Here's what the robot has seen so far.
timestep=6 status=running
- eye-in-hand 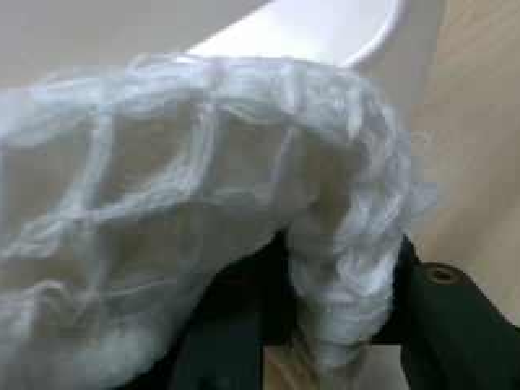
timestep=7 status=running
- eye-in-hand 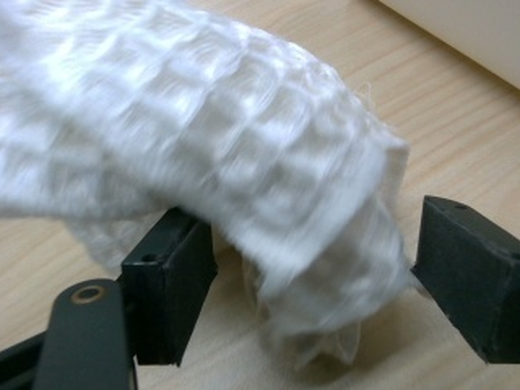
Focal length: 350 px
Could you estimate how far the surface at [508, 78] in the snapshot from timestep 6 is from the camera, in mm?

It's 180 millimetres away.

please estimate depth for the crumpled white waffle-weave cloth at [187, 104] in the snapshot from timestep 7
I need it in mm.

It's about 73 millimetres away.

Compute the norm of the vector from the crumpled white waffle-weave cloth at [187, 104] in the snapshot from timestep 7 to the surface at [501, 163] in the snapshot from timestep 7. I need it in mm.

136 millimetres or so.

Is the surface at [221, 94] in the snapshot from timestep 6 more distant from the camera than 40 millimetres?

Yes.

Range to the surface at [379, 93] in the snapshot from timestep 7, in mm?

That's 179 millimetres.

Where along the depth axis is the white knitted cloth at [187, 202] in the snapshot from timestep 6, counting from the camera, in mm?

It's about 55 millimetres away.

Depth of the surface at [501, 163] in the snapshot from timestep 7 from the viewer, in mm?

Its depth is about 142 millimetres.

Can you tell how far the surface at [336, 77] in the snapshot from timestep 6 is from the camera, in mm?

That's 61 millimetres.

